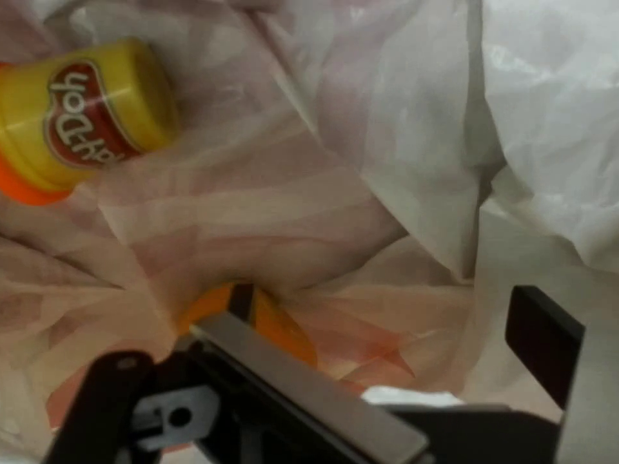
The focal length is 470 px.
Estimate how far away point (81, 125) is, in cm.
15.1
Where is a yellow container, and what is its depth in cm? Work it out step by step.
Location: (66, 120)
Endpoints: (56, 57), (78, 183)
Span in the image = √((78 − 56)² + (183 − 57)²) = 128 px
True span ≈ 4.3 cm
Depth = focal length × true span ÷ span in the image = 470 × 4.3 ÷ 128 = 15.8 cm
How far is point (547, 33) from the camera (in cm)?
15.6
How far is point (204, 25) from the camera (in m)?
0.165
